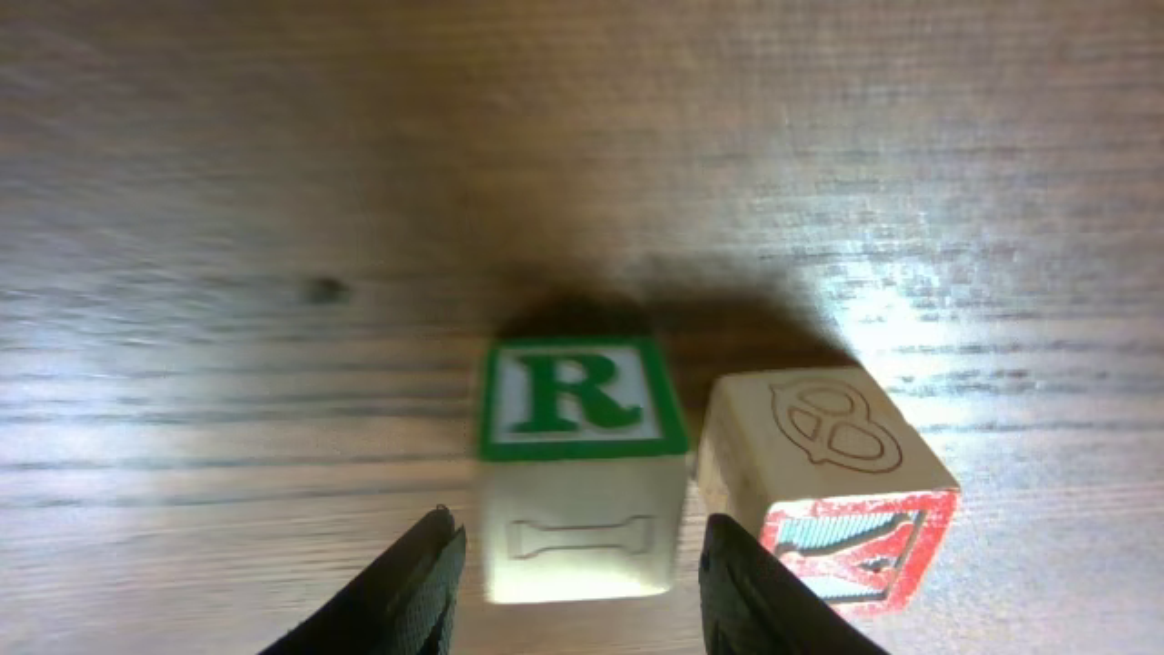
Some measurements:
Q: How much length does the block @ [584, 433] have in millimetres? Answer in JSON.
A: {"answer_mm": 40}
Q: What's the actual width across the block @ [584, 433] in millimetres? Answer in JSON.
A: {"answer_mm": 27}
